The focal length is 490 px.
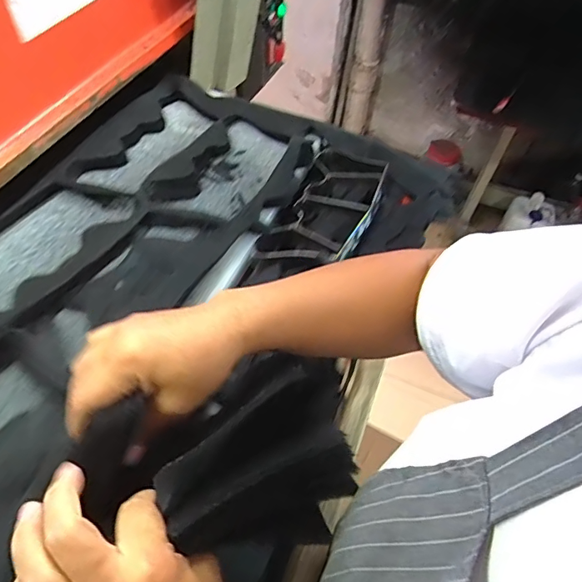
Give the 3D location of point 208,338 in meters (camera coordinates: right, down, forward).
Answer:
(-0.057, 0.033, 0.341)

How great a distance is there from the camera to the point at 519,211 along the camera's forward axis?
203.4cm

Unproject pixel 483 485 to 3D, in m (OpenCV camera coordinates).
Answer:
(0.093, 0.094, 0.238)

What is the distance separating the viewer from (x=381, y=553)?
264 millimetres

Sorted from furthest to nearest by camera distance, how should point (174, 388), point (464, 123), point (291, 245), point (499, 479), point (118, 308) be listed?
1. point (464, 123)
2. point (291, 245)
3. point (118, 308)
4. point (174, 388)
5. point (499, 479)

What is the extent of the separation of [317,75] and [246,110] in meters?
1.28

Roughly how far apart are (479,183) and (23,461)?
2.09 meters

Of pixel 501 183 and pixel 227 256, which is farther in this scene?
pixel 501 183

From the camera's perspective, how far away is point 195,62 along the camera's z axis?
96.4cm

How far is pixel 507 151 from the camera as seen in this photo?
189.5cm

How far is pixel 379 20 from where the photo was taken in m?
1.81

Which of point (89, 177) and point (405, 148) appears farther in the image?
point (405, 148)

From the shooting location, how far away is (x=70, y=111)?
0.73 m

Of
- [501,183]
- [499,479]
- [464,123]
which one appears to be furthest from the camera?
[464,123]

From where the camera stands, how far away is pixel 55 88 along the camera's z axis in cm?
69.2

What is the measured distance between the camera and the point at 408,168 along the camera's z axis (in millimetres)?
806

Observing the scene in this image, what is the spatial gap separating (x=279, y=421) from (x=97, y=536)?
0.13m

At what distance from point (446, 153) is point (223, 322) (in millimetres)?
2010

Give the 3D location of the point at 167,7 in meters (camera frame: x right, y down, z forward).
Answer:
(-0.220, -0.503, 0.878)

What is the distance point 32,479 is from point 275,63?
1.06 metres

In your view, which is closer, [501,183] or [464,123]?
[501,183]

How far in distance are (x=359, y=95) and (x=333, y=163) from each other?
147.8cm

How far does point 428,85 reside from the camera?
7.464 feet
